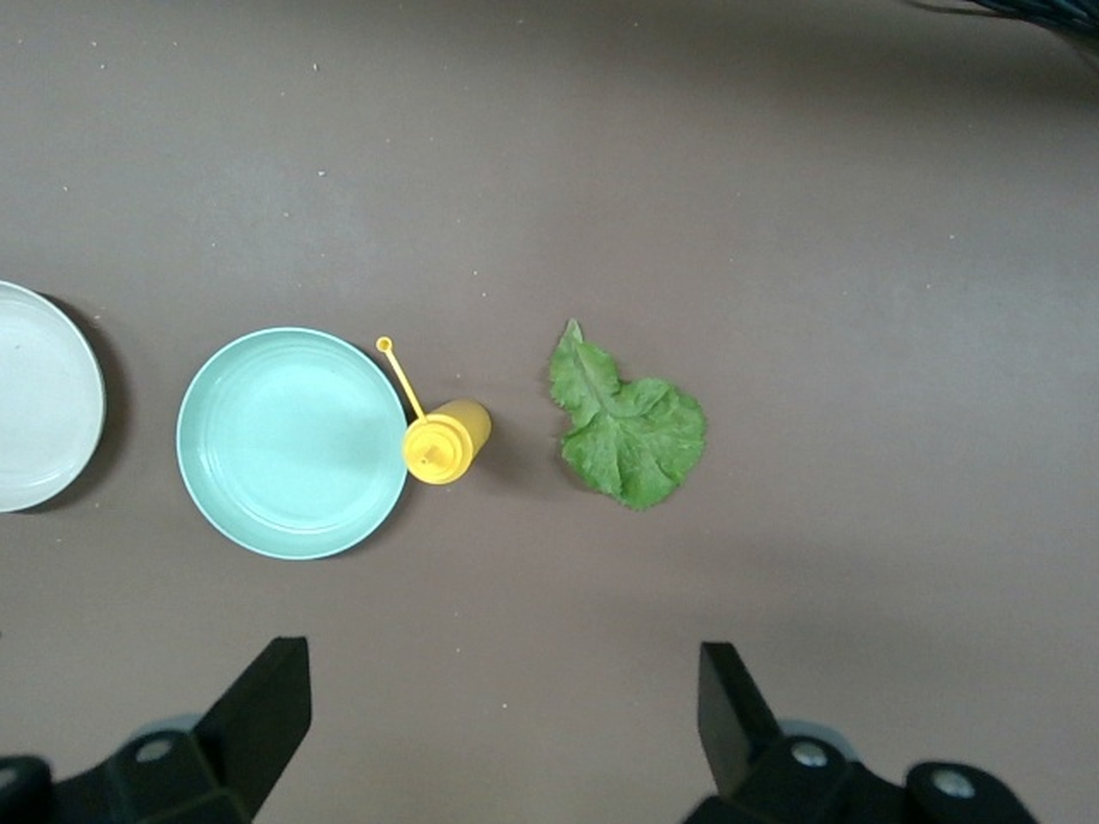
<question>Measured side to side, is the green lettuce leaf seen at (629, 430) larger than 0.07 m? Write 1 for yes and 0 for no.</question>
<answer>1</answer>
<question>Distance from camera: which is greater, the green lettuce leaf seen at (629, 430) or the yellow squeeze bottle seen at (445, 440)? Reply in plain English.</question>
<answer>Of the green lettuce leaf seen at (629, 430) and the yellow squeeze bottle seen at (445, 440), the one sitting further away is the green lettuce leaf.</answer>
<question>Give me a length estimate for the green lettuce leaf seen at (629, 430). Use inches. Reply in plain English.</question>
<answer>The true length of the green lettuce leaf seen at (629, 430), not its pixel size, is 5.7 in.</answer>
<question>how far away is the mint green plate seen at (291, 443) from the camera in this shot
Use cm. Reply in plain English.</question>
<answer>The mint green plate seen at (291, 443) lies at roughly 57.7 cm from the camera.</answer>
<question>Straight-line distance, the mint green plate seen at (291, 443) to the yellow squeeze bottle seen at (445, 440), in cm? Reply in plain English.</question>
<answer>The distance from the mint green plate seen at (291, 443) to the yellow squeeze bottle seen at (445, 440) is 21.5 cm.</answer>
